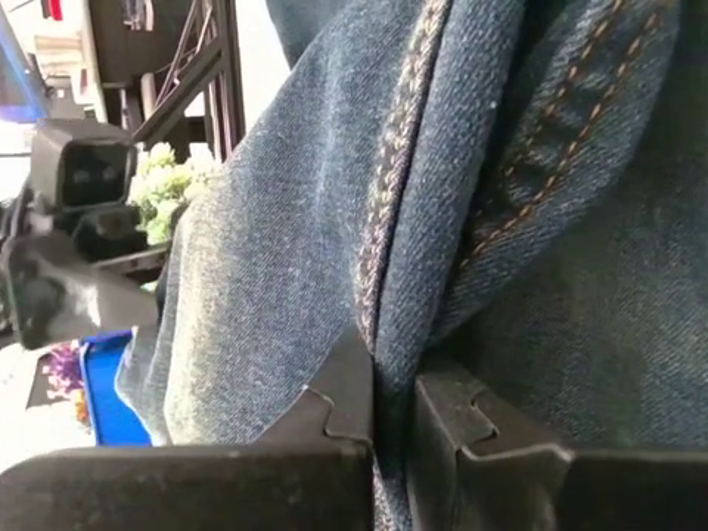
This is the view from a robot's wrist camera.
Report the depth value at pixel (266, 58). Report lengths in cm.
40.0 cm.
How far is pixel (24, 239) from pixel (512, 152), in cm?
23.7 cm.
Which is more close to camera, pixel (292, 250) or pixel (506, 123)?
Pixel (506, 123).
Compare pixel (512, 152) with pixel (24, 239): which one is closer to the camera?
Pixel (512, 152).
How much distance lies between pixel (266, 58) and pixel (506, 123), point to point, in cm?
36.0 cm.
